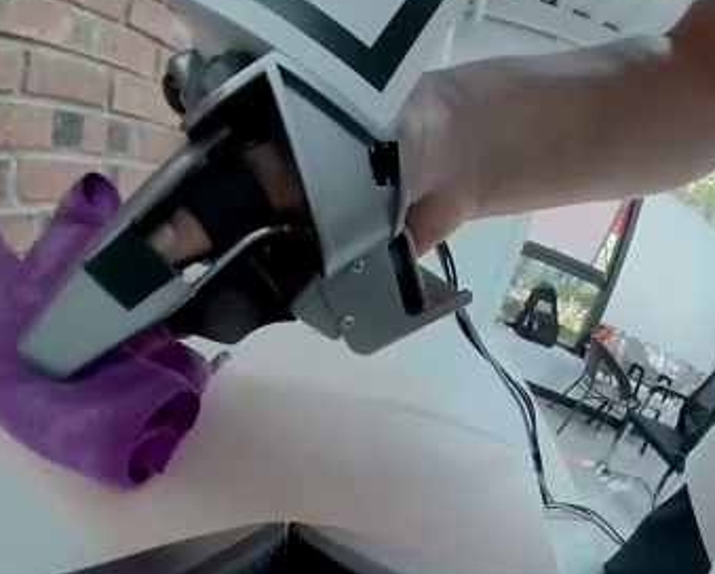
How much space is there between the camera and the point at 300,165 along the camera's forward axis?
0.319ft

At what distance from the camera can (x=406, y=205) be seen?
120 millimetres

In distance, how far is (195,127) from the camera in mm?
92

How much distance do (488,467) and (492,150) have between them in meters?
0.248

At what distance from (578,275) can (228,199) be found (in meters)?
3.470

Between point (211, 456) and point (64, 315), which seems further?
point (211, 456)

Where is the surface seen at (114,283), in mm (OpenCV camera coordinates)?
(-84, -5, 94)

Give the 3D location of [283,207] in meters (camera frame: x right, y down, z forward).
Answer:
(-0.026, -0.030, 0.117)

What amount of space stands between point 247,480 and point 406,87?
216 mm

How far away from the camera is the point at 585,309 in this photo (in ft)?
9.611

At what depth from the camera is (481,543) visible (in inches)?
6.61

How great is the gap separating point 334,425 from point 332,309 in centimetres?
15.9

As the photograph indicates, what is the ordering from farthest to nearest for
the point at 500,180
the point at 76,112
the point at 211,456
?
1. the point at 76,112
2. the point at 211,456
3. the point at 500,180

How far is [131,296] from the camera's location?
9.6 centimetres

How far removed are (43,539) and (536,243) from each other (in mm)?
3327

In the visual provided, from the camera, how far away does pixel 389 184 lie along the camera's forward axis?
115mm

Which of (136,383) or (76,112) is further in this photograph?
(76,112)

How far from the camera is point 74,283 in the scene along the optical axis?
90mm

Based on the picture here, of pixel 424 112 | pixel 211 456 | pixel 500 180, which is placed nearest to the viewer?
pixel 424 112

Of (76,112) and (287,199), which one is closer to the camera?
(287,199)

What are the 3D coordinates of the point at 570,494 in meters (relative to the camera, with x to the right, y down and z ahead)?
(0.224, 0.188, 0.255)

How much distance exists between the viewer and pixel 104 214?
118 mm
